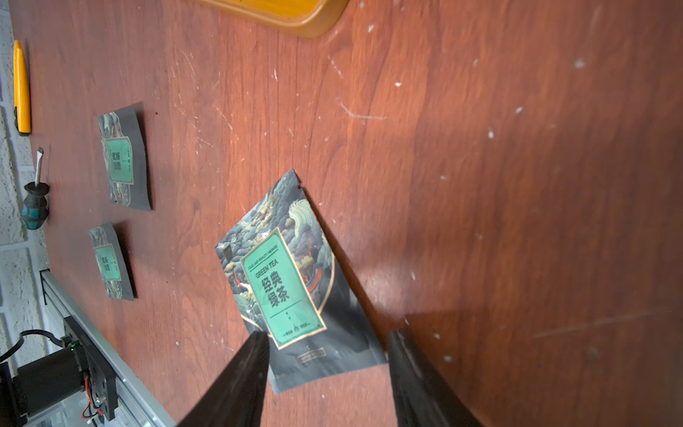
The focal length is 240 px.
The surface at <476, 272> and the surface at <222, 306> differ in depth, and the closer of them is the surface at <476, 272>.
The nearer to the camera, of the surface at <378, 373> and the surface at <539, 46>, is the surface at <539, 46>.
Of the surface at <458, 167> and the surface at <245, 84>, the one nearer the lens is the surface at <458, 167>.
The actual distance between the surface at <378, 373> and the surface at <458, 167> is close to 87 mm.
